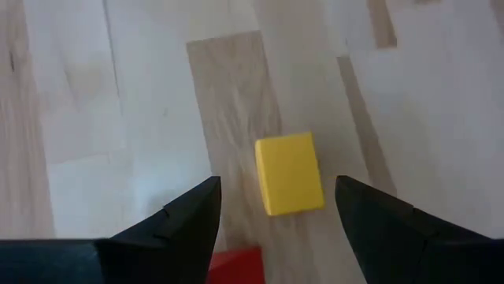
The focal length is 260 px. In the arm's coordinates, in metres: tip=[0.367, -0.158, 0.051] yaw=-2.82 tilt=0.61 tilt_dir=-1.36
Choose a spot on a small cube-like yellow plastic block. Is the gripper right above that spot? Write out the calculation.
Small cube-like yellow plastic block: at (289, 173)
Where the gripper would land: (272, 192)
Gap right in the image ≈ 0.008 m
Gap up in the image ≈ 0.009 m
Image right, in the arm's axes = (cos(yaw), sin(yaw)) = (cos(-2.82), sin(-2.82)) = (-0.949, -0.316)
Image up, in the arm's axes = (-sin(yaw), cos(yaw)) = (0.316, -0.949)
Move = gap right * image right + gap up * image up = 0.008 * (-0.949, -0.316) + 0.009 * (0.316, -0.949) = (-0.005, -0.011) m
Target = tip + move = (0.367, -0.158) + (-0.005, -0.011) = (0.362, -0.169) m
Distance to move = sqrt((-0.005)^2 + (-0.011)^2) = 0.012 m
Lined up (within 0.02 m)? 0.012 < 0.02, so yes
